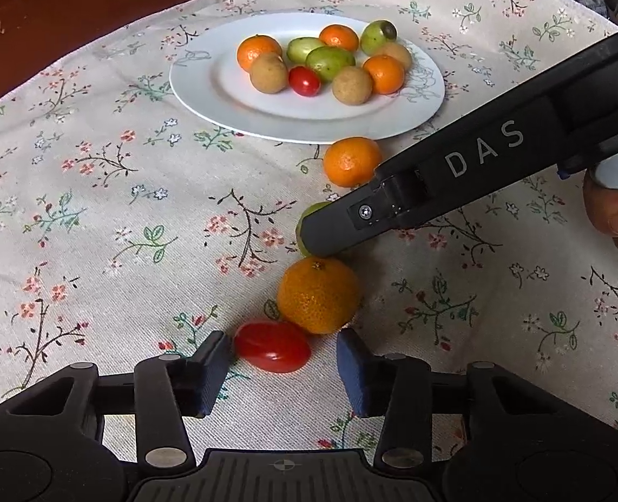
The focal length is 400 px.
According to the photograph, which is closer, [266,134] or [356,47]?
[266,134]

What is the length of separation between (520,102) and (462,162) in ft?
0.068

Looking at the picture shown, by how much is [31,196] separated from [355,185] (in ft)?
0.662

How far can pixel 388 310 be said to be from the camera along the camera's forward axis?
0.181 m

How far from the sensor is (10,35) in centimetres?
23.6

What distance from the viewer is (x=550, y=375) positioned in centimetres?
16.0

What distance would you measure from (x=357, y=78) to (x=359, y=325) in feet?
0.521

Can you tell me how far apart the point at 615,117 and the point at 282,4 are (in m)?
0.404

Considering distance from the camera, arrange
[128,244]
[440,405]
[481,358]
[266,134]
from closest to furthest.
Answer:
[440,405] → [481,358] → [128,244] → [266,134]

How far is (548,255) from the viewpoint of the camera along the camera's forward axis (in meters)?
0.201

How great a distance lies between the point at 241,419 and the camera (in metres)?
0.150

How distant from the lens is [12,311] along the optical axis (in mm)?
167

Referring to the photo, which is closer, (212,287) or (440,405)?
(440,405)

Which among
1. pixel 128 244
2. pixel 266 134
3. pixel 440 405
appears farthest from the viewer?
pixel 266 134

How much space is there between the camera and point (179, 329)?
17.1 cm

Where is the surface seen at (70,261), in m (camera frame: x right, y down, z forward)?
(-0.127, 0.006, 0.188)

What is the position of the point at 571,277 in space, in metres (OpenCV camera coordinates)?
(0.148, 0.015, 0.192)

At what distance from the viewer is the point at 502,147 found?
0.081 meters

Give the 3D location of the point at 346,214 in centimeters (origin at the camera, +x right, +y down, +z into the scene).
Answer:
(1.4, -1.3, 14.7)

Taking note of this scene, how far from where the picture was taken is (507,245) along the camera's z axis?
0.670 ft

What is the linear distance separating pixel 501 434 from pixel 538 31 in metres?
0.399

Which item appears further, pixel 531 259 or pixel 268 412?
pixel 531 259

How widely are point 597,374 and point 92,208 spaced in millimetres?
288
